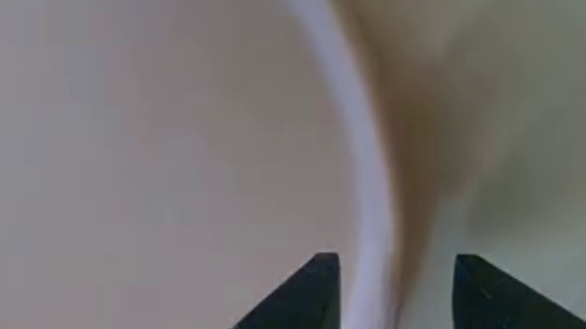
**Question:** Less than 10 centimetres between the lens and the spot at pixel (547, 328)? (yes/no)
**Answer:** Yes

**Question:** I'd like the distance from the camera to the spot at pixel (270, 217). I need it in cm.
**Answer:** Roughly 12.8 centimetres from the viewpoint.

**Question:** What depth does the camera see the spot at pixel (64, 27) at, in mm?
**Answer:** Looks like 125 millimetres.

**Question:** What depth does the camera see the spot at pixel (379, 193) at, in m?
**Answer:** Around 0.116 metres.

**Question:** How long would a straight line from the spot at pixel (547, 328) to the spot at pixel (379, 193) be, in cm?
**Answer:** Straight line: 4.9 centimetres.

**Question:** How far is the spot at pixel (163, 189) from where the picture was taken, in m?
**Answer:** Its depth is about 0.133 metres.

